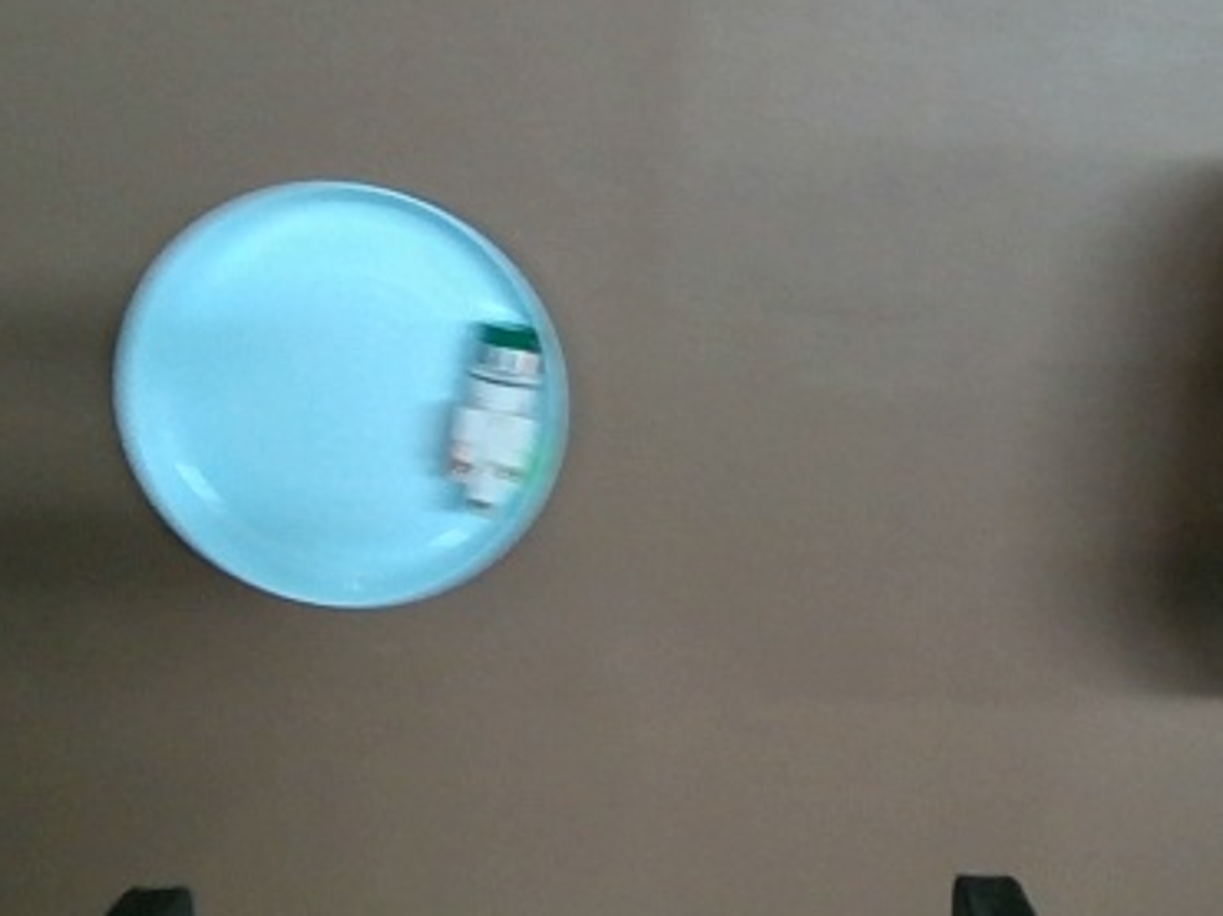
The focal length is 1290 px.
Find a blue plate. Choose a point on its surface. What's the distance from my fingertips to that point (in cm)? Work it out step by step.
Where the fingertips would meet: at (582, 911), depth ≈ 16.4 cm
Blue plate: at (295, 348), depth ≈ 55.4 cm
Ahead = object depth - fingertip depth = 55.4 - 16.4 = 39.0 cm
Right of the fingertips ≈ -14.8 cm
Down from the fingertips ≈ -9.6 cm
Distance = sqrt(ahead^2 + right^2 + down^2) = sqrt(39.0^2 + (-14.8)^2 + (-9.6)^2) = 42.8 cm
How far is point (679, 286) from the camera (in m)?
0.561
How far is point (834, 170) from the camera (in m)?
0.553
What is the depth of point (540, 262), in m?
0.555
